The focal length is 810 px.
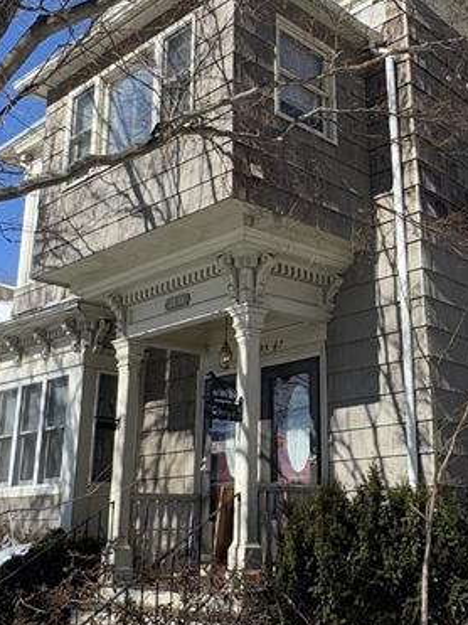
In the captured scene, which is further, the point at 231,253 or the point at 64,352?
the point at 64,352

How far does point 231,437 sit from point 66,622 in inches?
150

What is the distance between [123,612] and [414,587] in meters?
2.33

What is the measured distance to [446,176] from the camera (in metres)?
10.3

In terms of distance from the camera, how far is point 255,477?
29.2 feet

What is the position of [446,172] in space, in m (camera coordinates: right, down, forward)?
(2.77, -1.82, 10.28)

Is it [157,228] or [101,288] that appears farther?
[101,288]

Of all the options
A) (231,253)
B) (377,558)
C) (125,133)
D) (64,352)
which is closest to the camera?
(377,558)

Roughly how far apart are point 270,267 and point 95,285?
3.09 m

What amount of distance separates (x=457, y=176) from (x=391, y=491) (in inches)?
194

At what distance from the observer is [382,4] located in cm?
1083

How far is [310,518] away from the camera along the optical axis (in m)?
7.13

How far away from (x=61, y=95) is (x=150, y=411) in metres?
4.95

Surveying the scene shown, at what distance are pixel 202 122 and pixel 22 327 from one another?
730 centimetres

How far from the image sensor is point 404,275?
9353 mm

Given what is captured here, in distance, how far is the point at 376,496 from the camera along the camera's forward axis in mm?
7057

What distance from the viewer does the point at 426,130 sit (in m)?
10.1

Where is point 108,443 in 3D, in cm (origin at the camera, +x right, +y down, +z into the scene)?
(-196, 207, 1328)

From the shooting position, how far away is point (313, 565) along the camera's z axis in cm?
691

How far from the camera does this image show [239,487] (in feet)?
29.0

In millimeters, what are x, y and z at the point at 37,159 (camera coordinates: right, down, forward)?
(-3796, -3003, 16123)

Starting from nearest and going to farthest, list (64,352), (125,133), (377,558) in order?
(377,558) → (125,133) → (64,352)

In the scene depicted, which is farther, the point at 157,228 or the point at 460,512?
the point at 157,228
